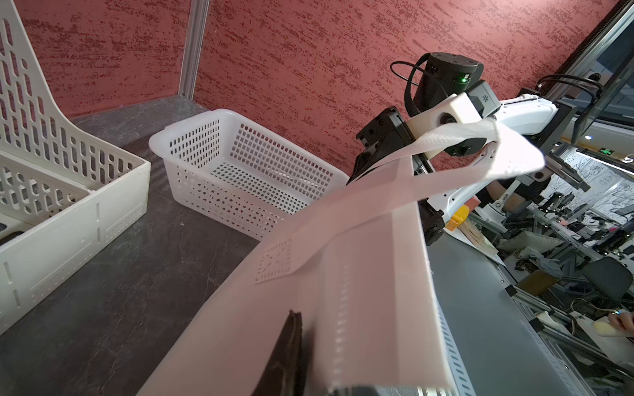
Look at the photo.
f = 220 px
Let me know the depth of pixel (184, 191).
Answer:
35.9 cm.
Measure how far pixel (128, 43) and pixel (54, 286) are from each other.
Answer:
50.8 cm.
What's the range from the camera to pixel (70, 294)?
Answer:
23.4 cm.
